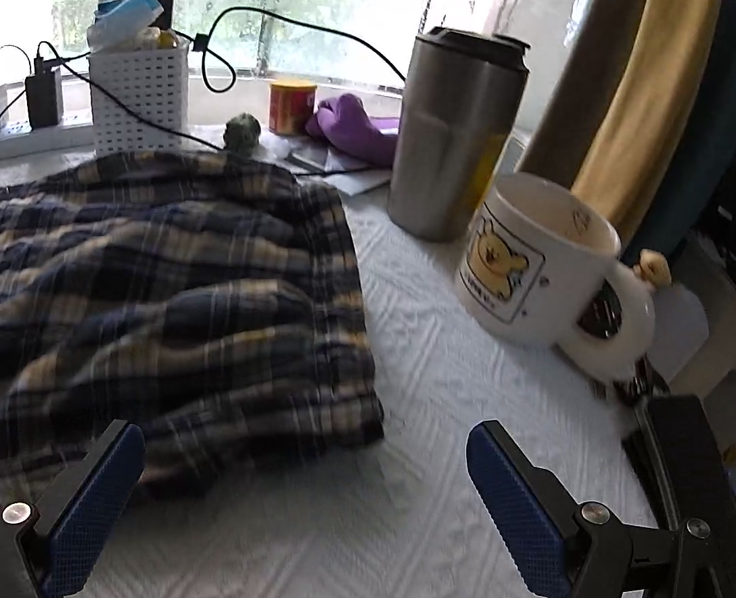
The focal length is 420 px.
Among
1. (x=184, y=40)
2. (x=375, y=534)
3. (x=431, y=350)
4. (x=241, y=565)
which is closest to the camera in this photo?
(x=241, y=565)

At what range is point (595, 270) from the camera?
220 millimetres

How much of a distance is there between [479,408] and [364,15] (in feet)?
6.708

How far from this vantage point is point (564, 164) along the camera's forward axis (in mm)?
552

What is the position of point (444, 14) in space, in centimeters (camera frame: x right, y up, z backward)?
(42.9, 137.7, -167.1)

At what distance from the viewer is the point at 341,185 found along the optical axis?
354mm

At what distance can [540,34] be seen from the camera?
142.7 cm

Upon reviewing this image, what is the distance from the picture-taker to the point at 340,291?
198 mm

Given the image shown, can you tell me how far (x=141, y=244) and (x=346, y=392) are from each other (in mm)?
120

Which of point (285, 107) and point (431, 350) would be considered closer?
point (431, 350)

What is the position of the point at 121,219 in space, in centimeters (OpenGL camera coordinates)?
(-14.1, 4.8, -20.8)

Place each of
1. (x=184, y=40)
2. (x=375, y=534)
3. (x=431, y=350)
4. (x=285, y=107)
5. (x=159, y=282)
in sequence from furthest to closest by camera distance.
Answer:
(x=285, y=107), (x=184, y=40), (x=431, y=350), (x=159, y=282), (x=375, y=534)

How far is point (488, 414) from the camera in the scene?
0.212m

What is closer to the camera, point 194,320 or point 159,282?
point 194,320

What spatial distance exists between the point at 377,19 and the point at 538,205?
1.908 meters

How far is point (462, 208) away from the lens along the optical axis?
0.316m

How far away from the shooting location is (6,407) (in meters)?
0.112

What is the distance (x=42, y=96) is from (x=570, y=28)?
1.782 m

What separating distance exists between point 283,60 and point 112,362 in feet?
7.046

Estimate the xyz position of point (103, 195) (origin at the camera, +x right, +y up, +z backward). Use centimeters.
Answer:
(-16.9, 7.0, -22.5)

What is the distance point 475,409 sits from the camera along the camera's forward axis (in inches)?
8.38

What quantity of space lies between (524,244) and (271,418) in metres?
0.164

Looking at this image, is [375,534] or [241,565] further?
[375,534]
